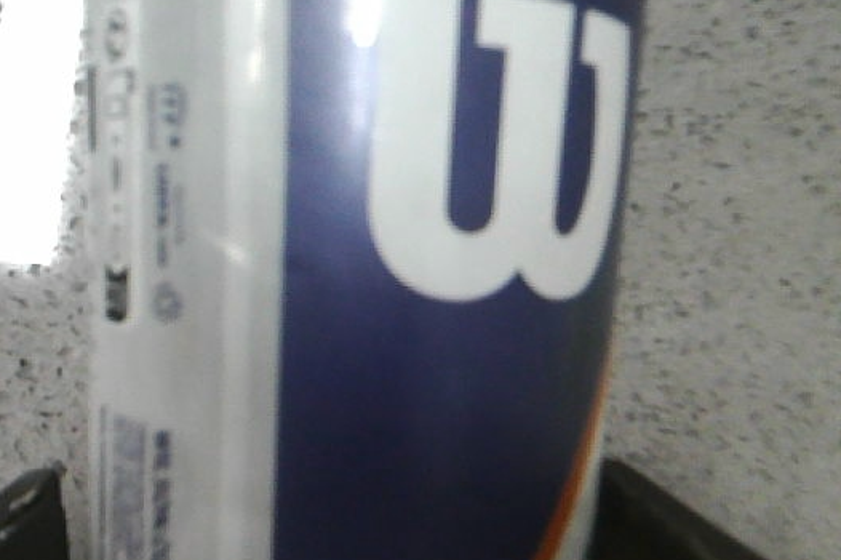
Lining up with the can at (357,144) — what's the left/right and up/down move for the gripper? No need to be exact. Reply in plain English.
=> Shift 0 centimeters to the right and 6 centimeters up.
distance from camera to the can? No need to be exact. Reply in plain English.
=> Approximately 7 centimeters.
